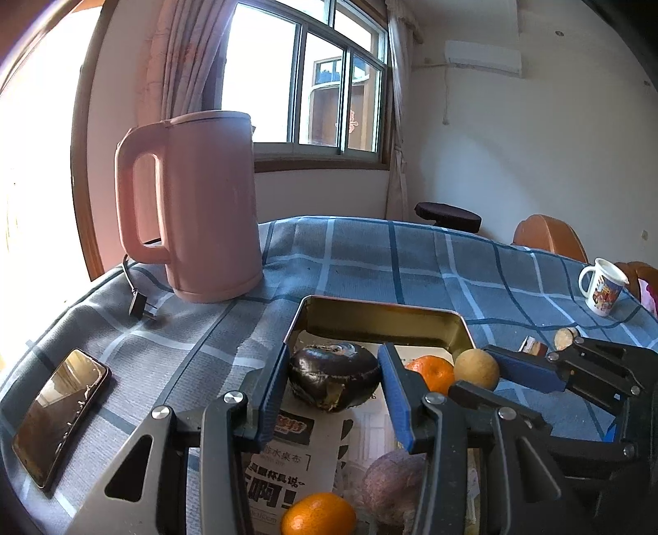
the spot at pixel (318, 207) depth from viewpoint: 1617 mm
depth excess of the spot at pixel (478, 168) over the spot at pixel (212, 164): 1763 mm
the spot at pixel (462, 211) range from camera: 2049 mm
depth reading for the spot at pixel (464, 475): 43 mm
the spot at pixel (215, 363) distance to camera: 197 mm
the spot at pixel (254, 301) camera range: 297 mm
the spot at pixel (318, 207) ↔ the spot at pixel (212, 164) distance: 1433 mm
